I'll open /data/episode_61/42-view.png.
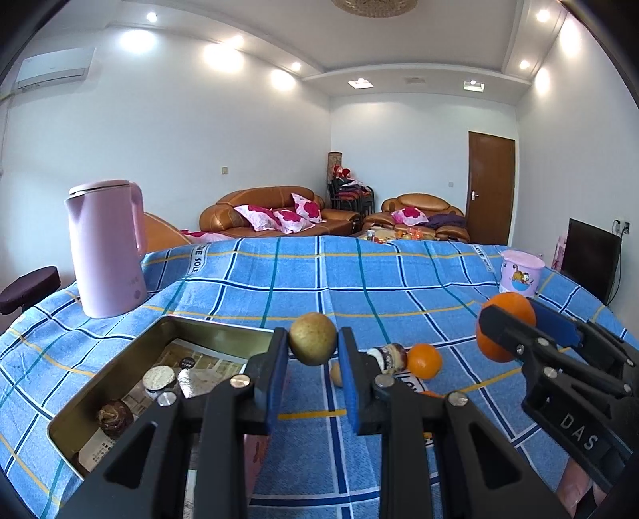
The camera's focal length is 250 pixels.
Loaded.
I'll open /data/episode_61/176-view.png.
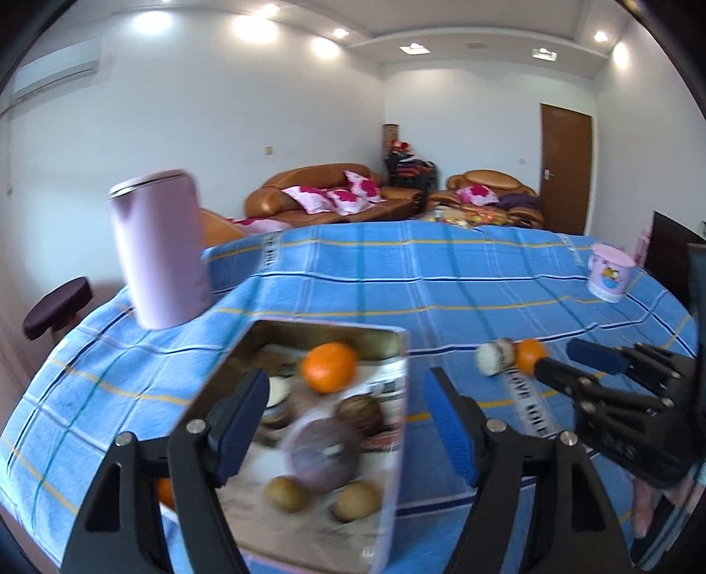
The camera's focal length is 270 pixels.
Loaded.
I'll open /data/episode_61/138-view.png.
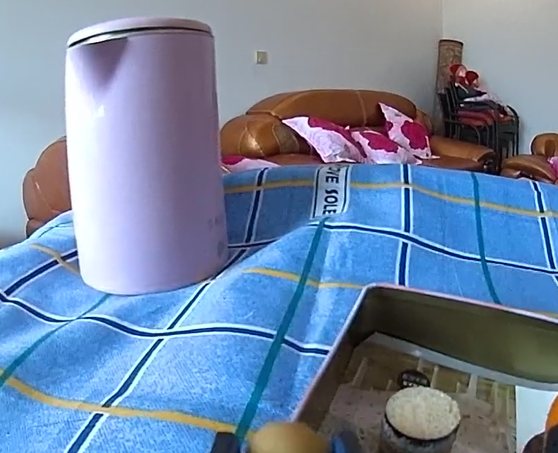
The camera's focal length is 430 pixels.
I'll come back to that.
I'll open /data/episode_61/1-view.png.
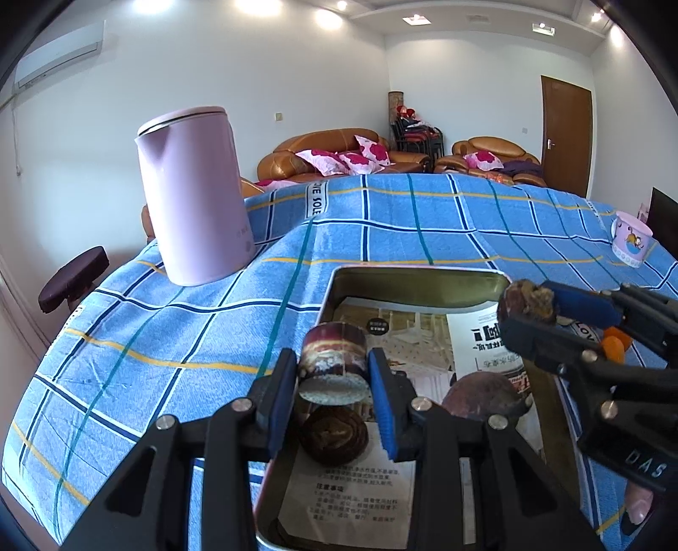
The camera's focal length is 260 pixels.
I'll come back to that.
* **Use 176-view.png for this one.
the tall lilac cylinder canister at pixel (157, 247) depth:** 29 centimetres
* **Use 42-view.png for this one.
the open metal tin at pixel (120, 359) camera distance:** 17 centimetres
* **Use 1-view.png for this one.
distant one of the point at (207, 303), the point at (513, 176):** The point at (513, 176)
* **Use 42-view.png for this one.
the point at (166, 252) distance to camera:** 45 centimetres
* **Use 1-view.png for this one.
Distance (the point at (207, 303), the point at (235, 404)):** 22 centimetres
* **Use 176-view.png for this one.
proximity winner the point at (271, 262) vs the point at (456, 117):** The point at (271, 262)
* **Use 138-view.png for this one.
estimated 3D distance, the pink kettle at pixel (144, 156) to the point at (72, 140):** 6 centimetres
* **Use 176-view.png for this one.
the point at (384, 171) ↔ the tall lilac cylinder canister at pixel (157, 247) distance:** 441 centimetres
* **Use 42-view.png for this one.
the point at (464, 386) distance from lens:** 19 centimetres
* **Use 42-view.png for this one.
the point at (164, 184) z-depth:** 195 centimetres
